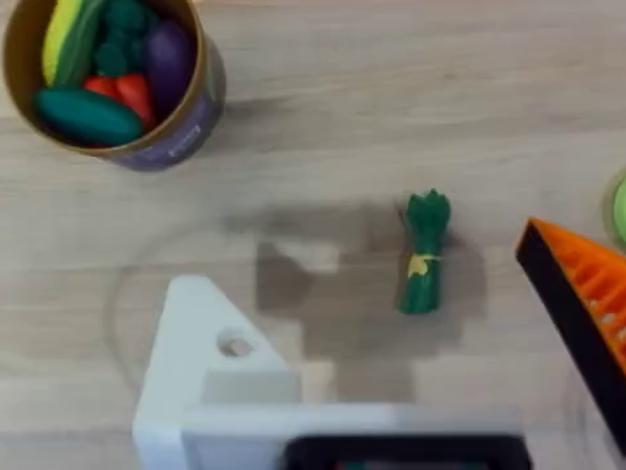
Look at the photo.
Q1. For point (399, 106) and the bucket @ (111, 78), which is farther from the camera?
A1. point (399, 106)

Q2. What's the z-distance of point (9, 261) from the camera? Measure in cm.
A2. 40.5

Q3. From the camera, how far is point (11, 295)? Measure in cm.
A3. 40.0

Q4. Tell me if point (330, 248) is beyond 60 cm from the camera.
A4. no

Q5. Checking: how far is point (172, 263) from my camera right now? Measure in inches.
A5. 16.0

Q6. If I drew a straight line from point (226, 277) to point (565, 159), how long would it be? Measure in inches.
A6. 12.2

